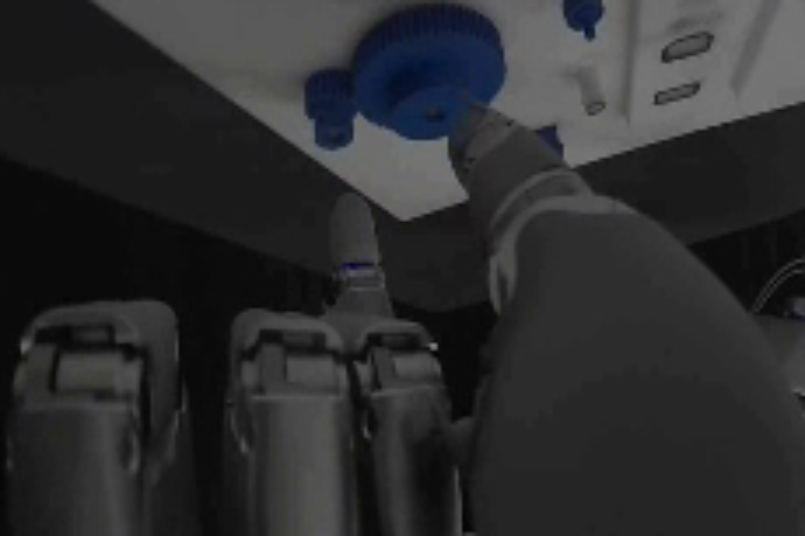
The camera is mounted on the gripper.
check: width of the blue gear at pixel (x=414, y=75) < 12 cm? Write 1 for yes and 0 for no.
1
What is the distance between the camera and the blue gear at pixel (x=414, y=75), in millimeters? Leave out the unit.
165
